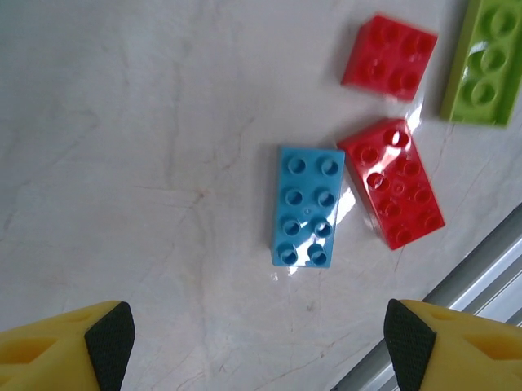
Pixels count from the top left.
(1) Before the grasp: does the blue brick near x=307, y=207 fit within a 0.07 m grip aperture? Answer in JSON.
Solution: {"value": true}
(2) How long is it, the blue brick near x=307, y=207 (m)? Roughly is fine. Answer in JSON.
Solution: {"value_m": 0.06}
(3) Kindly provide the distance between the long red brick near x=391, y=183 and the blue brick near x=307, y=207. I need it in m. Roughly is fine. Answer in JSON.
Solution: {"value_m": 0.04}
